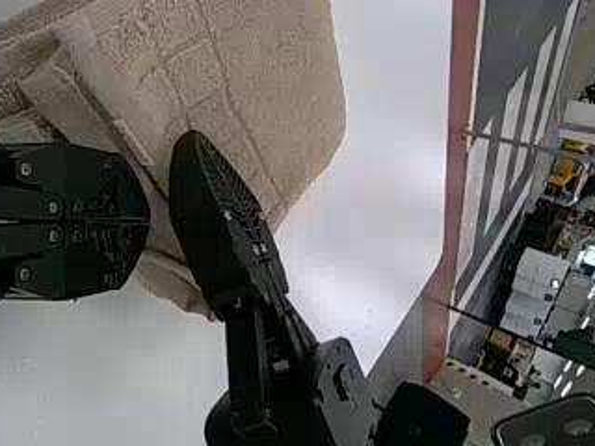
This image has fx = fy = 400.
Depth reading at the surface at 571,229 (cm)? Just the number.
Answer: 673
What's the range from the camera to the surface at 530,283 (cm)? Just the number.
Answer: 684
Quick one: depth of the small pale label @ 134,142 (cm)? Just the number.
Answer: 19
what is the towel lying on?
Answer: the towel is lying on a white tabletop.
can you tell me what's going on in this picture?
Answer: black robot grippers are at a tan towel on a white table, with a cluttered workspace and striped floor markings in the background.
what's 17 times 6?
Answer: 17 times 6 is 102.
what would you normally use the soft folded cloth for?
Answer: it's normally used for drying things off, like hands or dishes.
